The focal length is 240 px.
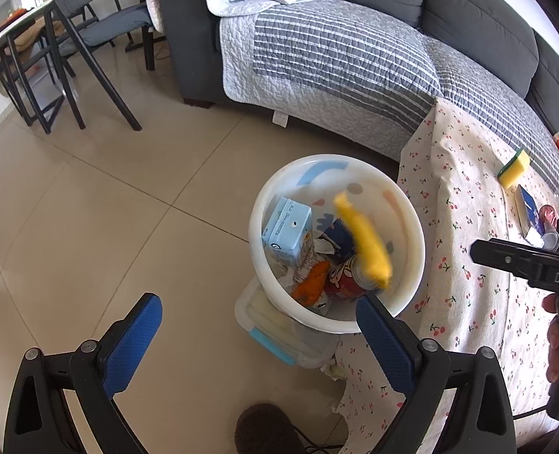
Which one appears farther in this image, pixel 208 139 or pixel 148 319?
pixel 208 139

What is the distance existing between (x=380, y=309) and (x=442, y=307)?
0.557 ft

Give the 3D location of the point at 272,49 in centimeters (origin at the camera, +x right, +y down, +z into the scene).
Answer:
(-0.9, -42.6, 45.4)

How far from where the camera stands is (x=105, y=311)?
437mm

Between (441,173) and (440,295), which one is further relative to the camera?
(441,173)

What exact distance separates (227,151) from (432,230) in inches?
22.76

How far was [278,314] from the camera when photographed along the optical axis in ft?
1.170

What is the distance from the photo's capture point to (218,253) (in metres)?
0.531

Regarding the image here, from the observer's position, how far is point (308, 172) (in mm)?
266

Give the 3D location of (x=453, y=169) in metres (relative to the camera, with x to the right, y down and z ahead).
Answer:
(0.250, -0.080, 0.266)

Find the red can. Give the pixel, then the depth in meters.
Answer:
[341, 282], 0.292 meters

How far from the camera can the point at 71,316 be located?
41.0cm

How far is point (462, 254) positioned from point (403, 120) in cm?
39.1

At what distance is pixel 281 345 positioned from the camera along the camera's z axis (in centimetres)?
33.4

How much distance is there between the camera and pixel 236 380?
1.364 ft

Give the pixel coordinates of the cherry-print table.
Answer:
[473, 276]

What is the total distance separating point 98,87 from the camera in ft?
2.877

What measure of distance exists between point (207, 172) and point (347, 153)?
418 mm

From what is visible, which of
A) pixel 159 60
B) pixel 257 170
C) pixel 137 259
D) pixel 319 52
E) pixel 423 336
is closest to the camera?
pixel 423 336
